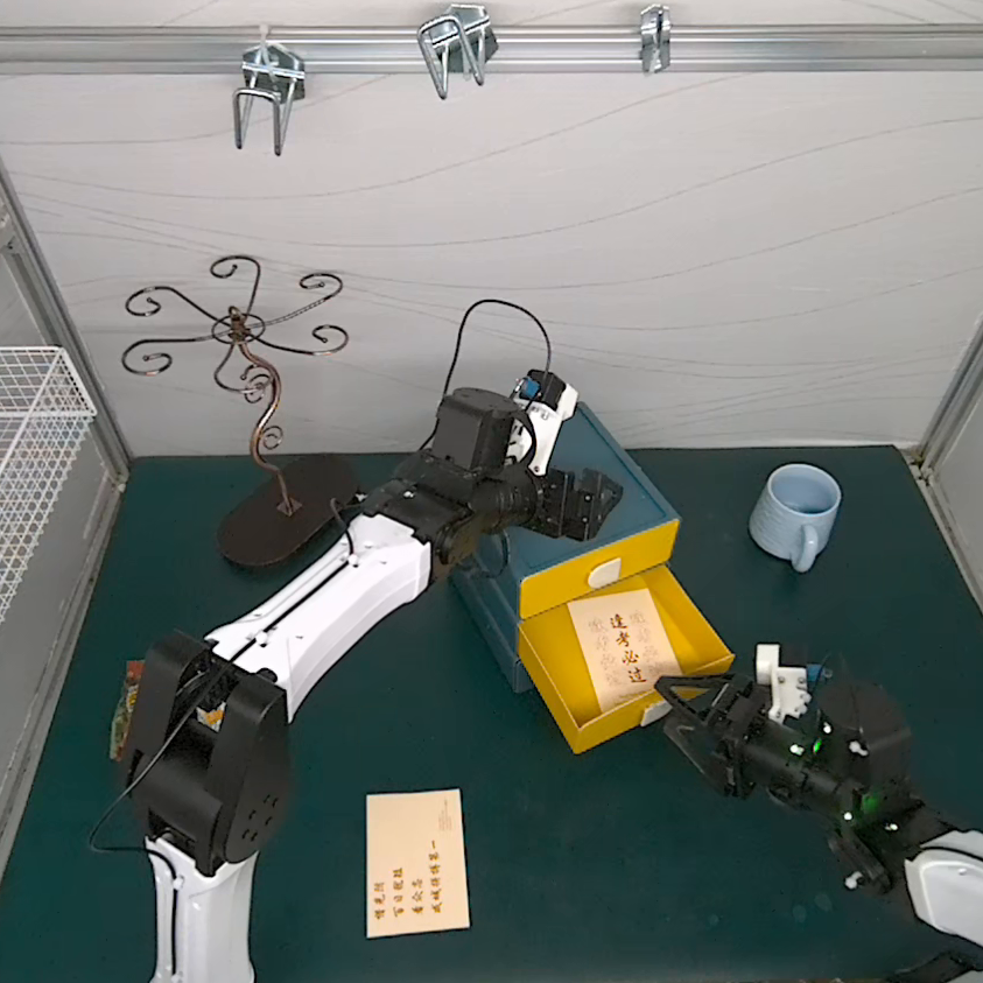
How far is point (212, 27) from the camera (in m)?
0.80
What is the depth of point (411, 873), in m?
0.86
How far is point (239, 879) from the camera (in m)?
0.58
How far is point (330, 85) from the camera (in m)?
0.87
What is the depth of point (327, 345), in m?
0.89
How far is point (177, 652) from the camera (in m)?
0.52
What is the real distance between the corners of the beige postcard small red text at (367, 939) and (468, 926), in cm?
9.8
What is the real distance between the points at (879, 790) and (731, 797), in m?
0.16
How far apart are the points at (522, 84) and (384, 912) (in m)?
0.84
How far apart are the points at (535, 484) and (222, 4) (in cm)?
54.8
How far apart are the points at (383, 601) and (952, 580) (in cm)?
84.4
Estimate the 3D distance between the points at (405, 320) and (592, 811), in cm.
64.8
